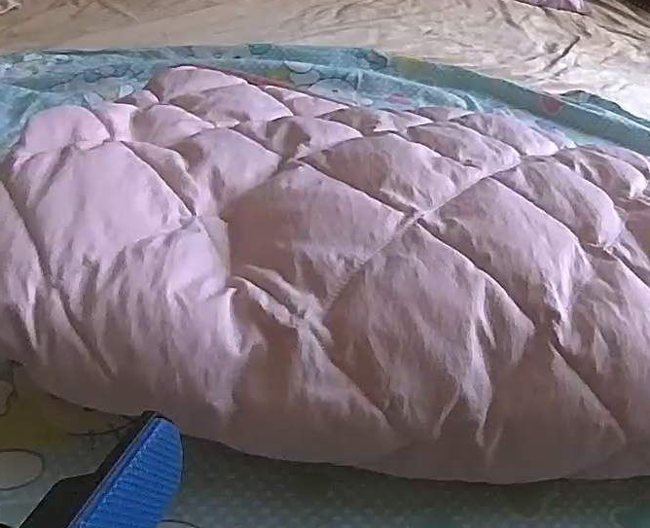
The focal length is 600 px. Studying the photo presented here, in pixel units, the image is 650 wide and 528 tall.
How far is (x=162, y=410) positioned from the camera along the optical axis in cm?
21.9

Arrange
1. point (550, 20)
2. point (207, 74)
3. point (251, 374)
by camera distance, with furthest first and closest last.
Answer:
point (550, 20)
point (207, 74)
point (251, 374)

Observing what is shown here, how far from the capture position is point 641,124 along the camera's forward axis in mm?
661

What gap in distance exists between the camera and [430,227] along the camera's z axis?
257 millimetres

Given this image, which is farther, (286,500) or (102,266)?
(286,500)

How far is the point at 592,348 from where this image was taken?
0.227 m

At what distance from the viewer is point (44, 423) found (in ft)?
0.875

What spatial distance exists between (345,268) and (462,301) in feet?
0.157

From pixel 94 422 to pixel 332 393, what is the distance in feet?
0.434

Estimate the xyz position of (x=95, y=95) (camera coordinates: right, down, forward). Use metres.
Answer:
(-0.238, -0.167, 0.565)

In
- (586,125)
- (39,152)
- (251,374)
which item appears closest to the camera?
(251,374)

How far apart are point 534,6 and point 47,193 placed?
4.257 ft

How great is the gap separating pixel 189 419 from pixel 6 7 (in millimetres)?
963

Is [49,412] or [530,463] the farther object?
[49,412]

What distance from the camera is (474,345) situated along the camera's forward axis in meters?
0.224

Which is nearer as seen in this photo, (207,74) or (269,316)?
(269,316)

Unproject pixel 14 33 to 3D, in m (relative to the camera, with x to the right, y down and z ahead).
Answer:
(-0.477, -0.334, 0.763)

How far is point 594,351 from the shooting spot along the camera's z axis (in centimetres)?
22.7

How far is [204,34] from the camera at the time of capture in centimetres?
77.9

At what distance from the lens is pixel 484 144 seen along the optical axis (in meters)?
0.340

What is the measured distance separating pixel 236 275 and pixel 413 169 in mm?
107

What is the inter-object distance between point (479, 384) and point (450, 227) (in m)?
0.072

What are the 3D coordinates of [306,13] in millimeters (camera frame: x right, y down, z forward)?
(-39, -408, 922)
